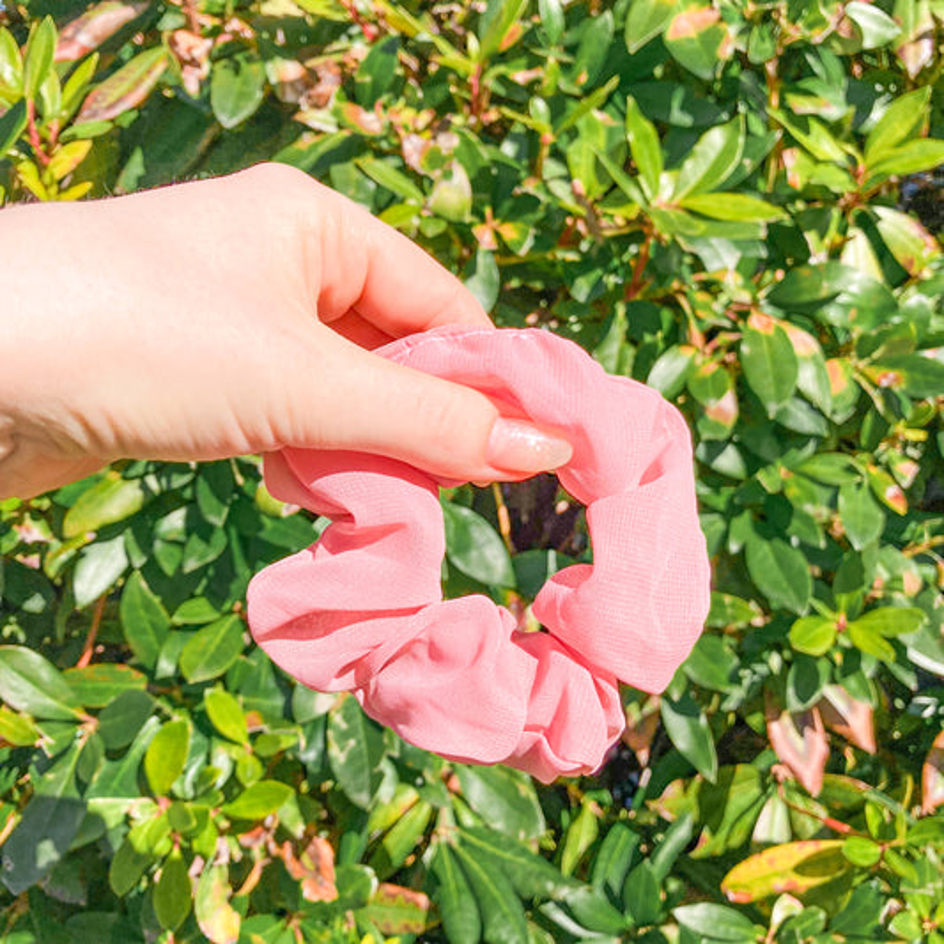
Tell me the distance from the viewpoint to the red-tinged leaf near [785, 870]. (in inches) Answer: 20.2
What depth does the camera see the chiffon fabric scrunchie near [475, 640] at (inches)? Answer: 13.1
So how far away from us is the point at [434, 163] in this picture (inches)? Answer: 17.5
